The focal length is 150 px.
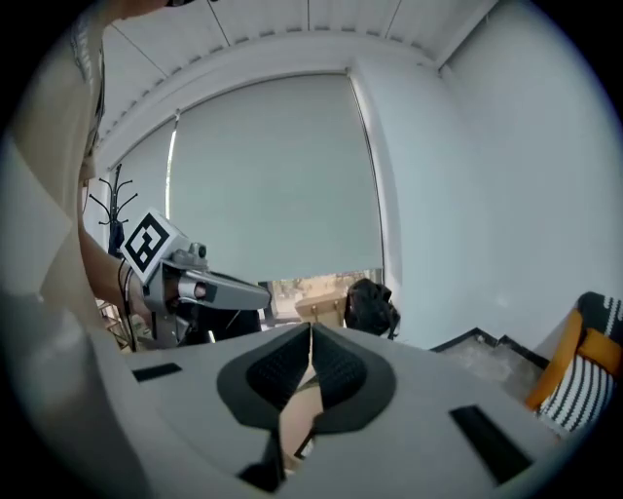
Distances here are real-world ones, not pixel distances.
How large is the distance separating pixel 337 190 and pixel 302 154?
35.7 centimetres

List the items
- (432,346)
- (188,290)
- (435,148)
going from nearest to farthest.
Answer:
(188,290), (435,148), (432,346)

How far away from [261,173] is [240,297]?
3.321 feet

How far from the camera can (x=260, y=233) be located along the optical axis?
96.3 cm

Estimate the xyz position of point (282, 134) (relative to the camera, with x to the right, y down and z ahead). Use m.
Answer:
(-0.223, -0.821, 0.908)

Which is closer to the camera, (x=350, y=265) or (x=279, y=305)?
(x=350, y=265)

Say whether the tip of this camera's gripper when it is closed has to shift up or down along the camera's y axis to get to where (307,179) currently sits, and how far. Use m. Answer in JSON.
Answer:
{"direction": "up", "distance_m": 0.510}

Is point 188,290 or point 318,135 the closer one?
point 188,290

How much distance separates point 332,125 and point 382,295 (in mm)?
1213

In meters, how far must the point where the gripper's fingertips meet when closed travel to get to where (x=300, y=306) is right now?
0.83

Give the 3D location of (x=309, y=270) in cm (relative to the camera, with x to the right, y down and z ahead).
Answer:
(-2.9, 15.7, 98.6)

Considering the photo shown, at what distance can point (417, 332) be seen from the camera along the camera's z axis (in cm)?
81.5

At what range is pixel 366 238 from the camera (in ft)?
3.21

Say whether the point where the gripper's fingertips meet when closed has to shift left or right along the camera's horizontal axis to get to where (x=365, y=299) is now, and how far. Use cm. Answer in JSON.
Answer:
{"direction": "right", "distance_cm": 28.5}

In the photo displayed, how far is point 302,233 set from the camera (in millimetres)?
967

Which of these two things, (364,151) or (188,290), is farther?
(364,151)

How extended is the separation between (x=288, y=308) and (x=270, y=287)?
10.17 inches

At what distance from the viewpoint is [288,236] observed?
3.174 feet

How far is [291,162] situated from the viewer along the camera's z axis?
928 mm

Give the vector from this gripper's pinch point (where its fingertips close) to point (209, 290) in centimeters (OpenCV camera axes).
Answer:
(-10.0, -0.8, 2.3)

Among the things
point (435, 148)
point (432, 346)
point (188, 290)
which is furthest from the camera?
point (432, 346)

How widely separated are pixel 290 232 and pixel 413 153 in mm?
947

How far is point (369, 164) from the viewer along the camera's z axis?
937 millimetres

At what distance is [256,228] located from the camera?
960mm

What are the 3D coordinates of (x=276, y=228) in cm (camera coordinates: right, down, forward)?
(-24.4, -12.6, 96.3)

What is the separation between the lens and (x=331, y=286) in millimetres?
1299

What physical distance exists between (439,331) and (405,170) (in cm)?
118.7
